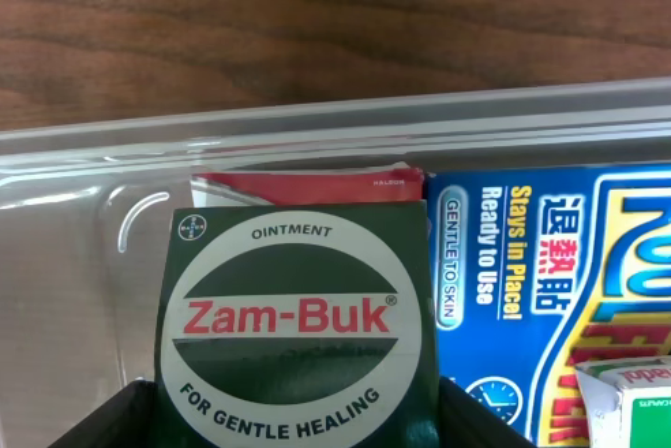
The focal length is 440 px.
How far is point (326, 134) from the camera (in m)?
0.16
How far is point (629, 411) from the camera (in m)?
0.12
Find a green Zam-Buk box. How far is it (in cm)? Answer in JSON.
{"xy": [297, 374], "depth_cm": 8.4}
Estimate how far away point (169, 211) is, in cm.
17.4
